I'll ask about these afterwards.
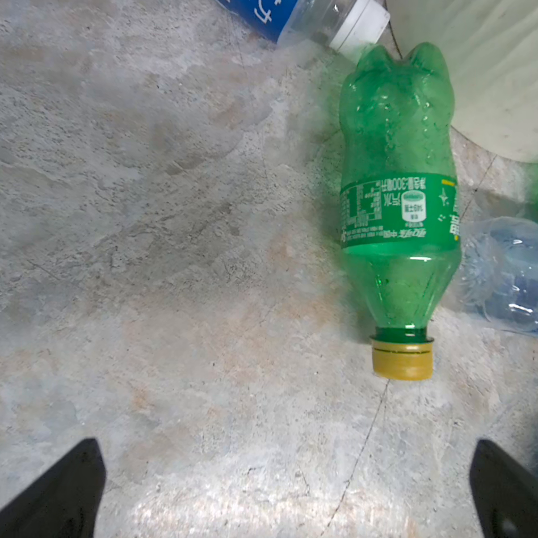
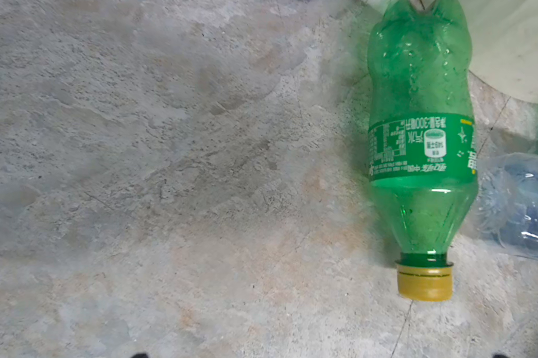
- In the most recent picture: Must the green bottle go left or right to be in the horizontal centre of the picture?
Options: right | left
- left
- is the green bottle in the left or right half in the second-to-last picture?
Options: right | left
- right
